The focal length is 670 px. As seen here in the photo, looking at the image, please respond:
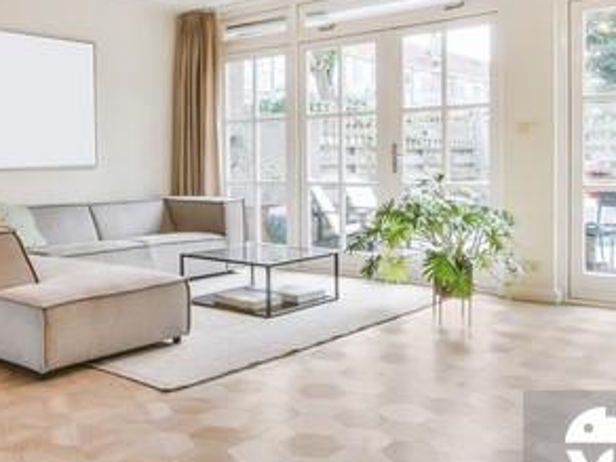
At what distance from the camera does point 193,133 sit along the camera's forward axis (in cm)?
670

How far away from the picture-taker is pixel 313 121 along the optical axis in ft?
20.6

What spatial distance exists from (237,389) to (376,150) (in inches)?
126

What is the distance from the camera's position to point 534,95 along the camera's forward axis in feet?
16.8

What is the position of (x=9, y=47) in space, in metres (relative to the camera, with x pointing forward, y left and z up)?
(5.15, 2.49, 1.52)

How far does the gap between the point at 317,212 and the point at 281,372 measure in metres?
3.09

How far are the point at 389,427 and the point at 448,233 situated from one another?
1.88m

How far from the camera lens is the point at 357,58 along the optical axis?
5.93 metres

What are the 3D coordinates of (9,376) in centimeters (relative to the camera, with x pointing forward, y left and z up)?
(321, 147, -71)

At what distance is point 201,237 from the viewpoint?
5912mm

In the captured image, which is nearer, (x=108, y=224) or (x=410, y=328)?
(x=410, y=328)

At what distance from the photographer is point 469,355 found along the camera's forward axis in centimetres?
384

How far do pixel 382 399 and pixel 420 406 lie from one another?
16 centimetres

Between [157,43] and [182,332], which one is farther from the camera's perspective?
[157,43]

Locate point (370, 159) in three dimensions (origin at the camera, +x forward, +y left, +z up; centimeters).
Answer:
(598, -50, 64)

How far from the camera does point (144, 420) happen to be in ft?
8.97

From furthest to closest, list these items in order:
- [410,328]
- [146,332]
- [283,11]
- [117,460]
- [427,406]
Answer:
[283,11]
[410,328]
[146,332]
[427,406]
[117,460]

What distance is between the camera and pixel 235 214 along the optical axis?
625 cm

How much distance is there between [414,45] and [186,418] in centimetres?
390

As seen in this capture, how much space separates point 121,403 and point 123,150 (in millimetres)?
3884

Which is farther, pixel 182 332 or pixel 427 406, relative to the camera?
pixel 182 332

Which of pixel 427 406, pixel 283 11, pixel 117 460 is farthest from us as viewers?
pixel 283 11

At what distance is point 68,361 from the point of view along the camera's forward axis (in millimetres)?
3216
